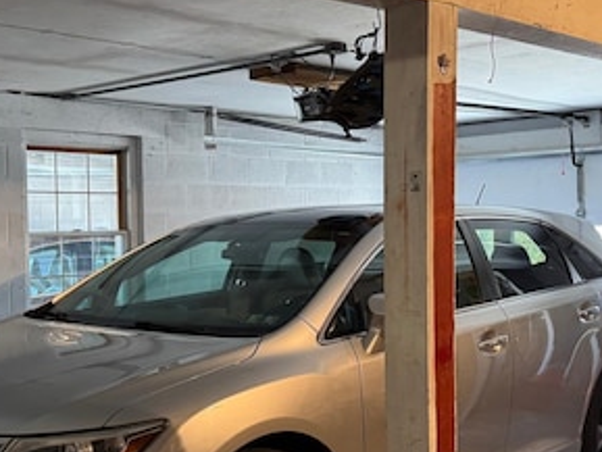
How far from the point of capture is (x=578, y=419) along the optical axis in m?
4.60

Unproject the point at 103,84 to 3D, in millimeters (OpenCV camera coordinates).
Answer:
(-1209, -861, 5675)

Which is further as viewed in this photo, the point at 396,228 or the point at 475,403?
the point at 475,403

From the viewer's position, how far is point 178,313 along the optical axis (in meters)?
3.67

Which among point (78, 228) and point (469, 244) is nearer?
point (469, 244)

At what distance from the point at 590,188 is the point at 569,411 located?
12.0ft

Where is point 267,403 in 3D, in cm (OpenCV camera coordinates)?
(-11, 57, 296)

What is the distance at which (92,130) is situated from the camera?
6.33 meters

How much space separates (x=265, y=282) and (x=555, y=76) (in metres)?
2.91

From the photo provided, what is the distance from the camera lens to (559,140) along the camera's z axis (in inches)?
311

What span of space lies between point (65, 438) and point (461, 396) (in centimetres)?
177

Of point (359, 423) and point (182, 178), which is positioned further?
point (182, 178)

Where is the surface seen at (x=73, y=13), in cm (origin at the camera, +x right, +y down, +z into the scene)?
(-94, -87, 384)

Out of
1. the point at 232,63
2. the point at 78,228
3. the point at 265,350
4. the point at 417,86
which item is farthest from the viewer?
the point at 78,228

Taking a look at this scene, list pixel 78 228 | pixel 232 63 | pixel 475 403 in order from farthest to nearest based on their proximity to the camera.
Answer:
pixel 78 228
pixel 232 63
pixel 475 403

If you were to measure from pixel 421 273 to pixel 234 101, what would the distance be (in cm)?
436

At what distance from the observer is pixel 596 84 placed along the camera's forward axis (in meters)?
6.22

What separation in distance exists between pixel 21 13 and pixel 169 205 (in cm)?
316

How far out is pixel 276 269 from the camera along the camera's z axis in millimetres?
3796

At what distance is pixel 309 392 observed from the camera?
313 cm

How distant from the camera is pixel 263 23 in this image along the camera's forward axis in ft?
13.6

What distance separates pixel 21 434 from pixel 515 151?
6235 mm

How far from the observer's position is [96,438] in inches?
103
